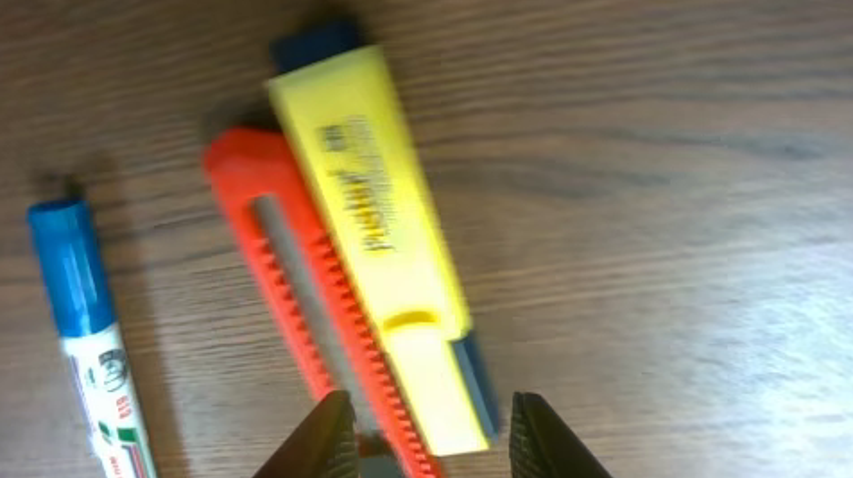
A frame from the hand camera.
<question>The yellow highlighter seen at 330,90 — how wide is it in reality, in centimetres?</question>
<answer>About 2.4 centimetres.</answer>
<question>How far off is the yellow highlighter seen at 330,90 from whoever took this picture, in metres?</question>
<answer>About 0.129 metres.</answer>
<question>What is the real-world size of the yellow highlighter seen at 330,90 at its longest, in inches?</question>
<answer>About 4.5 inches.</answer>
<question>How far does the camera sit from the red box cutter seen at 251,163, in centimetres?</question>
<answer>About 14.3 centimetres.</answer>
